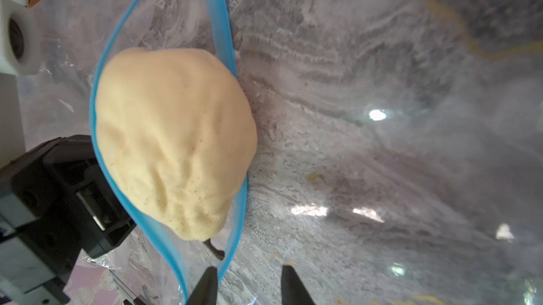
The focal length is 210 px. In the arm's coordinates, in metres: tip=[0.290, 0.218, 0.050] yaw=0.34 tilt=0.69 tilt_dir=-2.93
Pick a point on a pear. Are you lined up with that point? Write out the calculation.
Pear: pixel (171, 140)
Spot straight below the gripper: (291, 230)
Offset right in the image ≈ -0.025 m
Offset up in the image ≈ 0.060 m
Image right, in the arm's axes = (cos(yaw), sin(yaw)) = (cos(0.34), sin(0.34)) = (0.943, 0.333)
Image up, in the arm's axes = (-sin(yaw), cos(yaw)) = (-0.333, 0.943)
Move = offset right × image right + offset up × image up = -0.025 × (0.943, 0.333) + 0.060 × (-0.333, 0.943) = (-0.044, 0.048) m
New position = tip + move = (0.290, 0.218) + (-0.044, 0.048) = (0.246, 0.266) m
Length of the move = √((-0.044)² + 0.048²) = 0.065 m
Lined up (within 0.02 m)? 0.065 ≥ 0.02, so no
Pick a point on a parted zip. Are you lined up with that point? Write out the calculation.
Parted zip: pixel (226, 44)
Spot straight below the gripper: (291, 230)
Offset right in the image ≈ -0.047 m
Offset up in the image ≈ 0.095 m
Image right, in the arm's axes = (cos(yaw), sin(yaw)) = (cos(0.34), sin(0.34)) = (0.943, 0.333)
Image up, in the arm's axes = (-sin(yaw), cos(yaw)) = (-0.333, 0.943)
Move = offset right × image right + offset up × image up = -0.047 × (0.943, 0.333) + 0.095 × (-0.333, 0.943) = (-0.076, 0.074) m
New position = tip + move = (0.290, 0.218) + (-0.076, 0.074) = (0.214, 0.292) m
Length of the move = √((-0.076)² + 0.074²) = 0.106 m
Lined up (within 0.02 m)? 0.106 ≥ 0.02, so no
